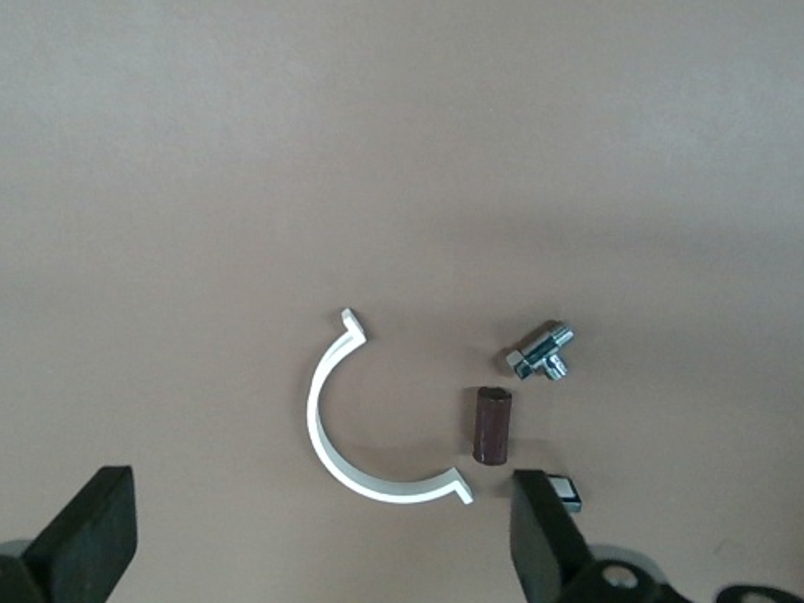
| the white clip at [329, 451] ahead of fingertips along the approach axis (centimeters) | 38.3 |
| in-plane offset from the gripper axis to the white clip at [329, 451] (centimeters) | 2.0 to the left / 13.6 down |
